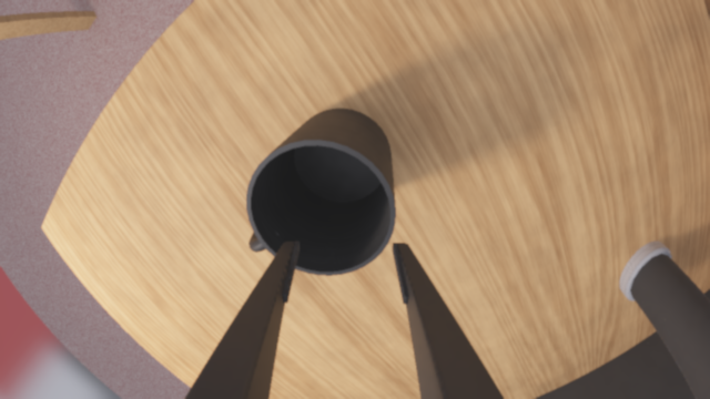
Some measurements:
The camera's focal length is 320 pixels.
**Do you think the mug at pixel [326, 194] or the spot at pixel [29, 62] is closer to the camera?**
the mug at pixel [326, 194]

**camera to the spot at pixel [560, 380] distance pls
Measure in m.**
0.412 meters

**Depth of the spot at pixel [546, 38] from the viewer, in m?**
0.212 meters

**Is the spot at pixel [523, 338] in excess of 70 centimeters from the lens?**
no

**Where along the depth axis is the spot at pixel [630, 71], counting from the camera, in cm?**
20.9 centimeters

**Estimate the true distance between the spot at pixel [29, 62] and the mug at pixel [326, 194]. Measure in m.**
2.220 meters

